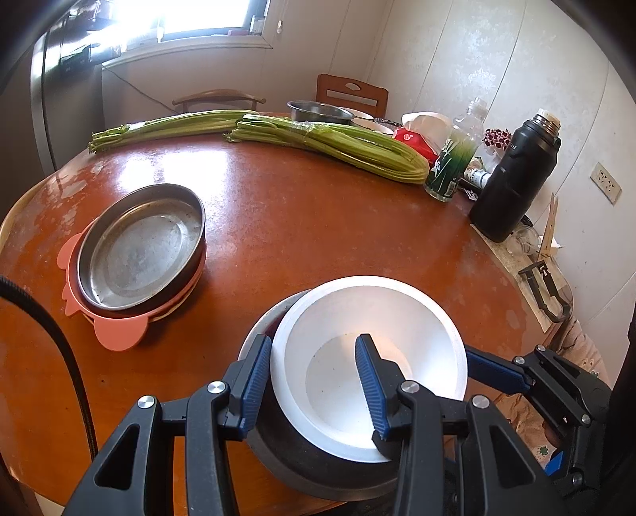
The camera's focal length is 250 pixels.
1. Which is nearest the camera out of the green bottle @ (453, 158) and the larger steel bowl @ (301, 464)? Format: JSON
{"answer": "larger steel bowl"}
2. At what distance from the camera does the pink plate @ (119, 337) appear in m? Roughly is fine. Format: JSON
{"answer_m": 0.12}
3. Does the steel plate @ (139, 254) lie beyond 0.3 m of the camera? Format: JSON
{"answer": false}
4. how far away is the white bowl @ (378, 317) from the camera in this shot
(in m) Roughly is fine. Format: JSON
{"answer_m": 0.16}
